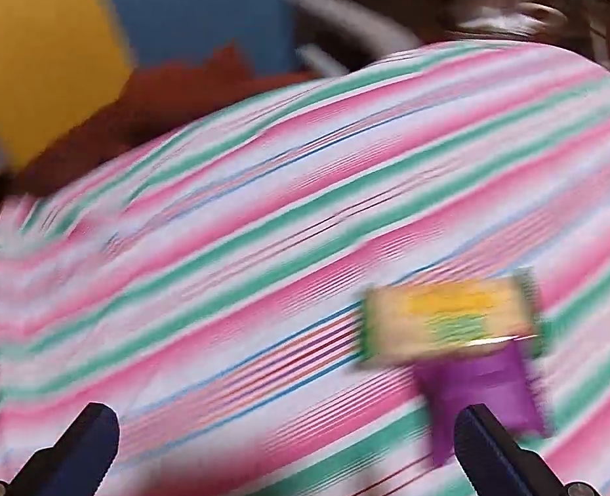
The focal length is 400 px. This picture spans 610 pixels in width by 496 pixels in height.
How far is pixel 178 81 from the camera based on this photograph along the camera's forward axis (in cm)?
43.8

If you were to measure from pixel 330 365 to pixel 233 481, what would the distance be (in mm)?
86

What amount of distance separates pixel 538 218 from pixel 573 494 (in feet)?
0.80

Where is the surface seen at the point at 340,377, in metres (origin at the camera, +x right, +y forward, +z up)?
(0.020, 0.220, -0.073)

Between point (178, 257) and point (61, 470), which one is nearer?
point (61, 470)

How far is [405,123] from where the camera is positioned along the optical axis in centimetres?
35.7

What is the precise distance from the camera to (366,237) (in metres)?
0.28

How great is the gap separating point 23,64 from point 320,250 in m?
0.87

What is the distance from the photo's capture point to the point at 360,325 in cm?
23.9

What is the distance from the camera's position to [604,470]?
145 mm

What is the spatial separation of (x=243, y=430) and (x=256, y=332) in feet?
0.21

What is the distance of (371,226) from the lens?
0.29 m

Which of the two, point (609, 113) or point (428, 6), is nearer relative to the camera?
point (609, 113)

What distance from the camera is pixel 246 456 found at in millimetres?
197

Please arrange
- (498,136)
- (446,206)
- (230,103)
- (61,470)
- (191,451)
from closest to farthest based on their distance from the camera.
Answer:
(61,470) < (191,451) < (446,206) < (498,136) < (230,103)

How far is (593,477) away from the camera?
14.5 cm

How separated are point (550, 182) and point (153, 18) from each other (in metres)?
0.82

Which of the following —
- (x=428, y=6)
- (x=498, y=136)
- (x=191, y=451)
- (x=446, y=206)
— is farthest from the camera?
(x=428, y=6)

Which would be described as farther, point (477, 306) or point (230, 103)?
point (230, 103)

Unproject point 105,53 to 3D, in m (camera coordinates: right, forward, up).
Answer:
(-0.429, 0.741, 0.442)

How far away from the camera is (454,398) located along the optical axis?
16.9 cm

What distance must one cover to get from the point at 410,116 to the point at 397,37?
256 mm

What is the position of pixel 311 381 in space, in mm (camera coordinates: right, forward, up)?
(4, 221, -76)
